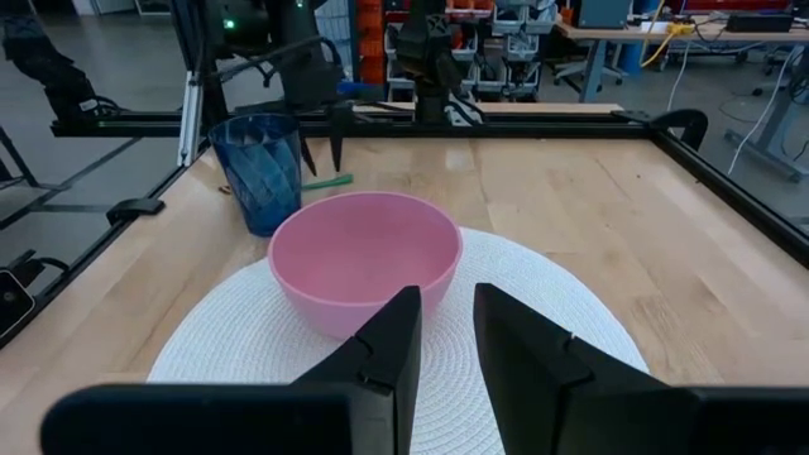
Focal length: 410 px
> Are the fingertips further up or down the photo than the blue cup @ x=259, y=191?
down
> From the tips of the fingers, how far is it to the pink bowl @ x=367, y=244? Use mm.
288mm
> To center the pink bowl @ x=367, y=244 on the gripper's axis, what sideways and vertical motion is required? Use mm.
48mm left, then 95mm down
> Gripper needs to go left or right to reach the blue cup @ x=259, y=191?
left
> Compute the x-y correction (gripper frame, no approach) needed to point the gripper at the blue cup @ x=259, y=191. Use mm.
162mm left, then 55mm down
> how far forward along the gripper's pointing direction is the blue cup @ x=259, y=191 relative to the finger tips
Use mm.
314mm
